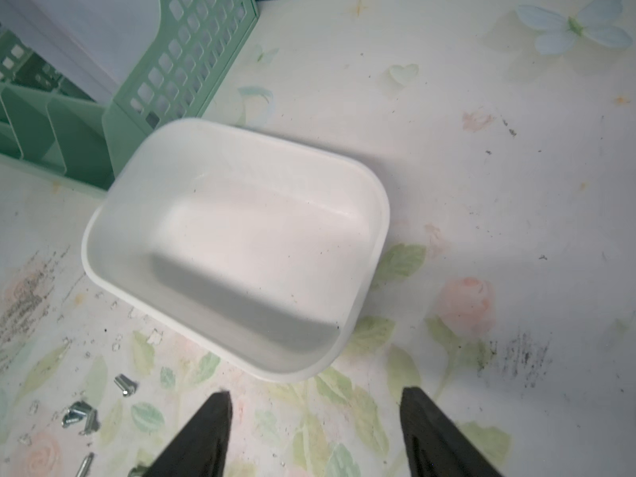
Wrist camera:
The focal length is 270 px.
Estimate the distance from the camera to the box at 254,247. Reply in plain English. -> Its depth is about 27.6 cm.
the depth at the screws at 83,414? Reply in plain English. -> Looks like 23.5 cm.
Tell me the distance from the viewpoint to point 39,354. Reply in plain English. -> Estimated at 26.7 cm.
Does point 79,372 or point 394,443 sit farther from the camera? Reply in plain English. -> Point 79,372 is the more distant one.
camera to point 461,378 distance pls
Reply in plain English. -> Depth: 21.2 cm.
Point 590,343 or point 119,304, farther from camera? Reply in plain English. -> That's point 119,304.
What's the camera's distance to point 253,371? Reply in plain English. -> Around 17.0 cm.
